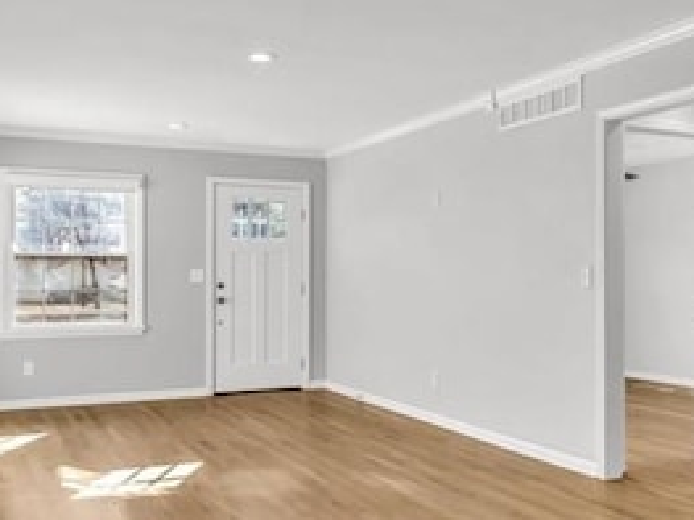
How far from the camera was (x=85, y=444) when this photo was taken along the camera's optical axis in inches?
219

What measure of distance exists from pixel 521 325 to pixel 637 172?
202 inches

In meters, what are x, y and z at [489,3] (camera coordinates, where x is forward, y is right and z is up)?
(3.81, 0.68, 1.20)

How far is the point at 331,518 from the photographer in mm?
3841

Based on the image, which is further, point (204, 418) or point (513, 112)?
point (204, 418)

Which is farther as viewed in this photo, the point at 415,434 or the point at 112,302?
the point at 112,302

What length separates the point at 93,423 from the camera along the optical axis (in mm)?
6320

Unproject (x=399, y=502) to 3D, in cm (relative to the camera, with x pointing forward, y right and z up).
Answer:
(411, 28, -126)

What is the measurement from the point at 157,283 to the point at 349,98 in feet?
9.23

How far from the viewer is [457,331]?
5952 millimetres

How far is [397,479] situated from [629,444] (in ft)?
6.53

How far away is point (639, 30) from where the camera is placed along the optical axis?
13.6ft

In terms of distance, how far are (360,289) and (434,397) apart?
5.18 feet

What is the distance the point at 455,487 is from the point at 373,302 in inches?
118

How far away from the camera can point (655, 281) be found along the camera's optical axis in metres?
9.27

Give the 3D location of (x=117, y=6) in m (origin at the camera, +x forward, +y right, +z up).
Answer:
(3.83, -1.08, 1.19)

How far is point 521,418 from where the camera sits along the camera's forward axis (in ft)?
17.2

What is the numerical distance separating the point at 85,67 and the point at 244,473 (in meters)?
2.65

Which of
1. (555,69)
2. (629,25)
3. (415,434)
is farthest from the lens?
(415,434)

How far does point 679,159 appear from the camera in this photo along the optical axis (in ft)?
29.5

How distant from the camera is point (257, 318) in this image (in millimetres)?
7866

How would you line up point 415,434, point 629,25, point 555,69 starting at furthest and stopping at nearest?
point 415,434 > point 555,69 > point 629,25

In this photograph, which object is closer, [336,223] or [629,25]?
[629,25]
